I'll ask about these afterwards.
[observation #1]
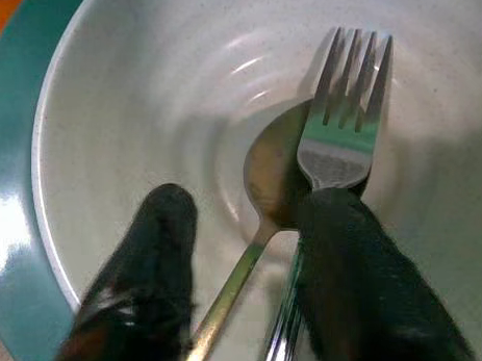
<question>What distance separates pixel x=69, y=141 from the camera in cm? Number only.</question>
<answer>12.6</answer>
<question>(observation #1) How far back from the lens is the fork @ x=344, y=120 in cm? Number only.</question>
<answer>14.3</answer>
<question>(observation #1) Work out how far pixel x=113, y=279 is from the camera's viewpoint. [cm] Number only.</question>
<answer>6.9</answer>
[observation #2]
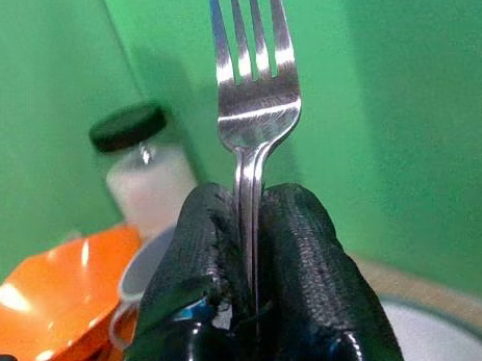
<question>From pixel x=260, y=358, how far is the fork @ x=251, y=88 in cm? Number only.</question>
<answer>7.7</answer>
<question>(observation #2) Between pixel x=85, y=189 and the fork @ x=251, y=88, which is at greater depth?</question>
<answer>pixel x=85, y=189</answer>
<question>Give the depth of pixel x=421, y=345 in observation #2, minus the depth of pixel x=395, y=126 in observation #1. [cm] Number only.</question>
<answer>9.2</answer>
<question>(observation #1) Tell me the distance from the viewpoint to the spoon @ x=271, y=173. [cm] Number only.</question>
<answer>14.5</answer>
